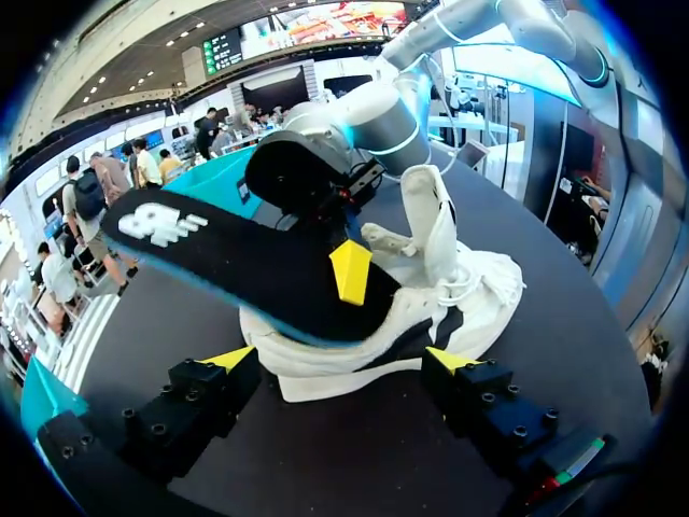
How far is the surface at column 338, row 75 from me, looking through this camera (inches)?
197.9 inches.
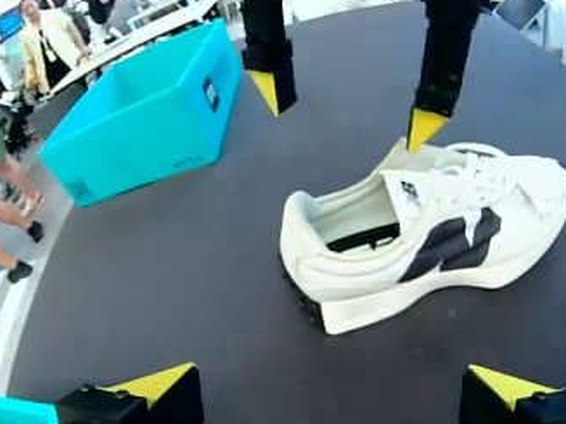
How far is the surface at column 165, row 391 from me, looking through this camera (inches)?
3.4 inches.
